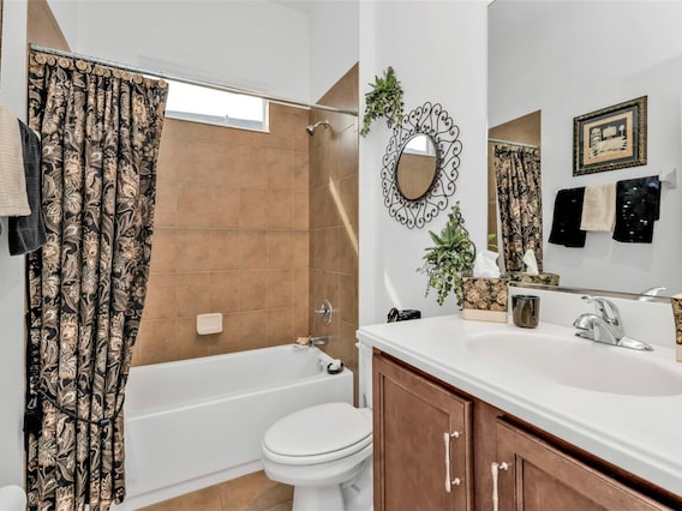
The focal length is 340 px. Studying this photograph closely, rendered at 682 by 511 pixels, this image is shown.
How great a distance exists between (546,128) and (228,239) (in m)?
2.09

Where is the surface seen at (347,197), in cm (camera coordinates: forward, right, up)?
(215, 4, 37)

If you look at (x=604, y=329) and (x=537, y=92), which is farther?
(x=537, y=92)

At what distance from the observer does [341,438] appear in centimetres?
144

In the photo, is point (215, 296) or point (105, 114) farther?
point (215, 296)

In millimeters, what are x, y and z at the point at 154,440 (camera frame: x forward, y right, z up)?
(1689, -924, -919)

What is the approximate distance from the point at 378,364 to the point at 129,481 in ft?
4.94

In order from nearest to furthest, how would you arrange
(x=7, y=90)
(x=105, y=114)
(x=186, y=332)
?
1. (x=7, y=90)
2. (x=105, y=114)
3. (x=186, y=332)

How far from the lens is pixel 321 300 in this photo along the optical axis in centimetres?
257

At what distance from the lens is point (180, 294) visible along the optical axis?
2.38 m

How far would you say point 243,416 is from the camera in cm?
187

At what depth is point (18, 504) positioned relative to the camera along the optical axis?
926 mm

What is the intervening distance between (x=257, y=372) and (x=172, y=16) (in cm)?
257

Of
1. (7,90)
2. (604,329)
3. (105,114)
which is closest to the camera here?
(604,329)

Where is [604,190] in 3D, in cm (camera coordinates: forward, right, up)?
(98, 76, 19)

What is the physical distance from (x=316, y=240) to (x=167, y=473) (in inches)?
66.1

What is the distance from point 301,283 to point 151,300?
42.4 inches

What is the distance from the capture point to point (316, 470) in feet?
4.39

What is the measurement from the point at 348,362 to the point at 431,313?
0.88 meters

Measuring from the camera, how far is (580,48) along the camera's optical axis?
1027 mm

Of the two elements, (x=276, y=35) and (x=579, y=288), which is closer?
(x=579, y=288)

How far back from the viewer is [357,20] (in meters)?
1.99

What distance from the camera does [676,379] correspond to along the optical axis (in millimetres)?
694
